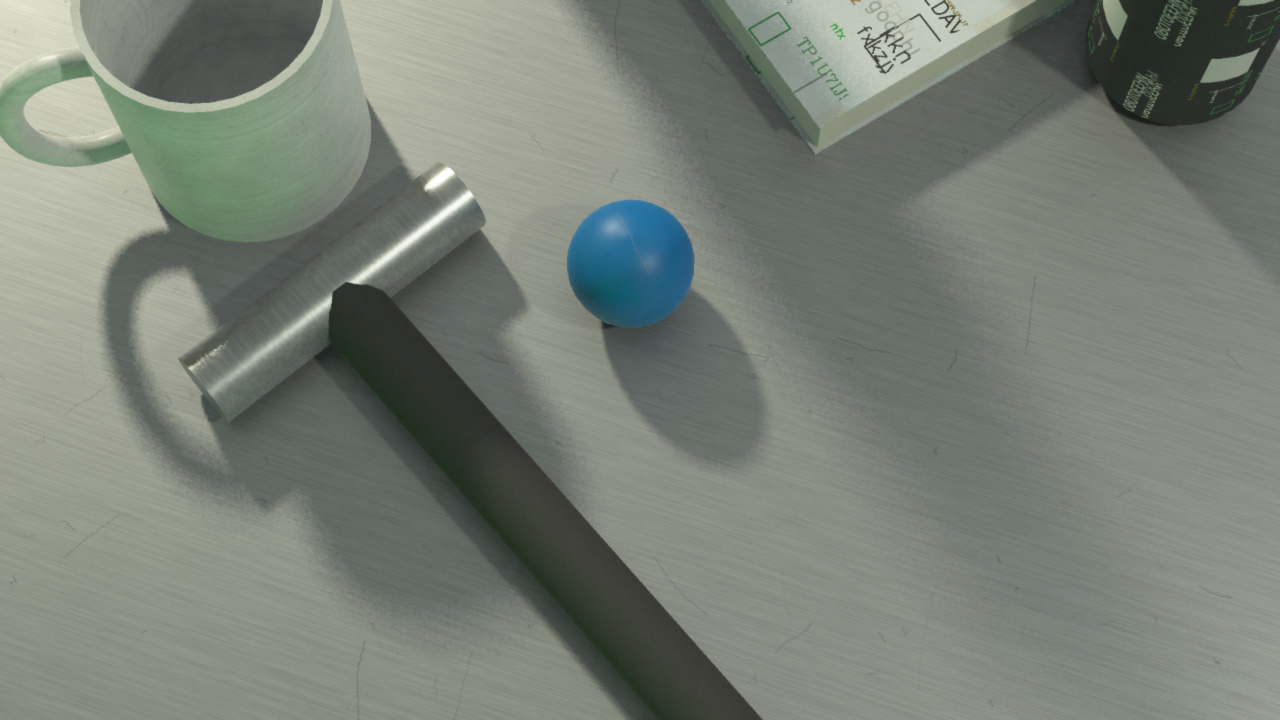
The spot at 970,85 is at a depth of 78.3 cm.
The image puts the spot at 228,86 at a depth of 78.0 cm.
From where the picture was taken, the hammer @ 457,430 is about 71.2 cm away.
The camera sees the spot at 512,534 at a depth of 70.4 cm.
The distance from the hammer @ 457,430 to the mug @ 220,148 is 11.7 cm.
